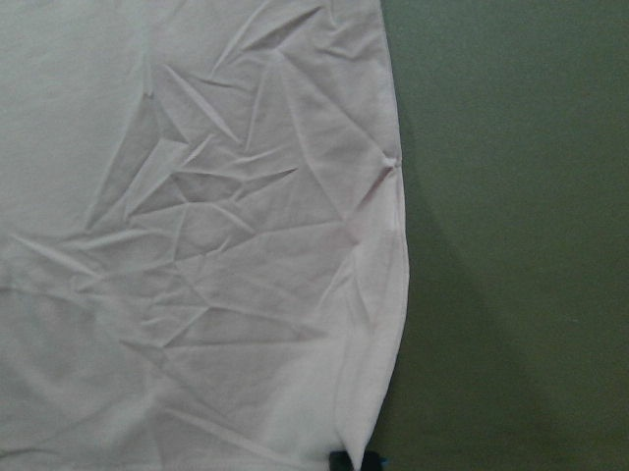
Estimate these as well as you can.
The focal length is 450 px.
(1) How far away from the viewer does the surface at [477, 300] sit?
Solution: That's 7.8 inches.
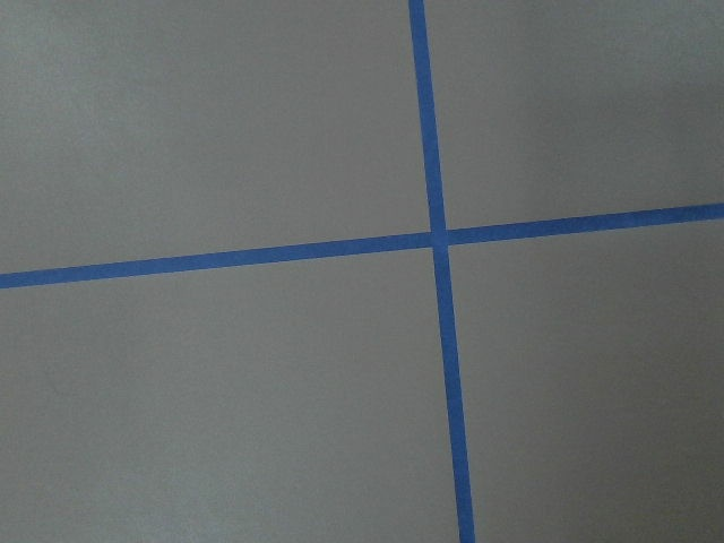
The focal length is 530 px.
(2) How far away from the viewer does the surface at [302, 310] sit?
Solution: That's 13.1 inches.
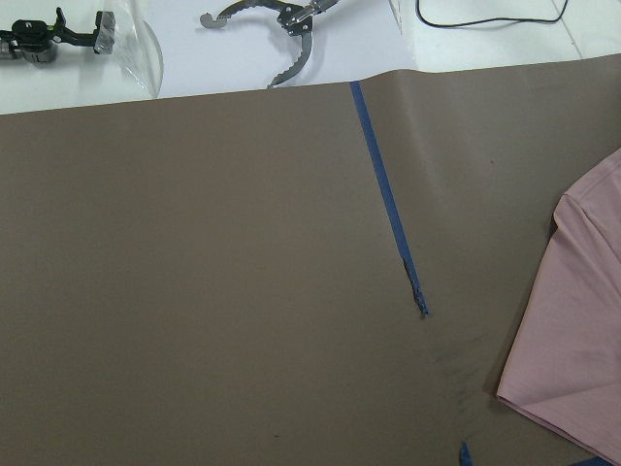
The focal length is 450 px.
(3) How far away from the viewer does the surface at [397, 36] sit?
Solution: That's 25.1 inches.
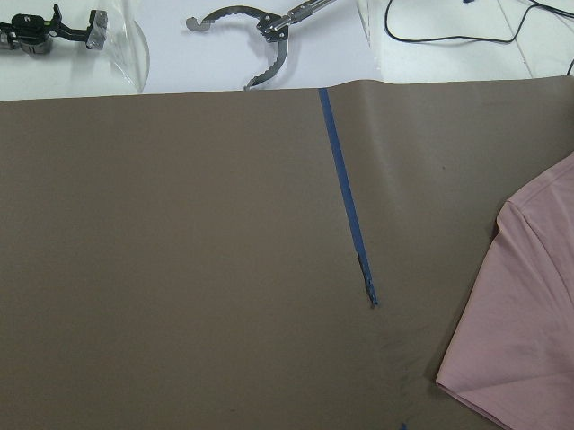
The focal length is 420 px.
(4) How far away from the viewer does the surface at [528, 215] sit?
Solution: That's 18.4 inches.
